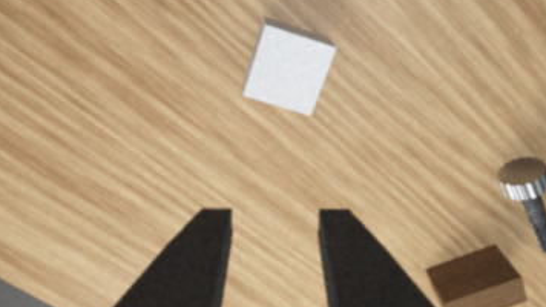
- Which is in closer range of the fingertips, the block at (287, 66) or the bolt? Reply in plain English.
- The block sits closer.
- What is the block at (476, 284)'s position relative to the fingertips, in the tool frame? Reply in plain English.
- To get to the block at (476, 284): 5.3 inches to the right, 5.4 inches down and 6.0 inches forward.
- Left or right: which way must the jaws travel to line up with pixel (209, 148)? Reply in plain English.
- Looks like left.
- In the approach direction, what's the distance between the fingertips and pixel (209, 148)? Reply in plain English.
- Pixel (209, 148): 6.6 inches.
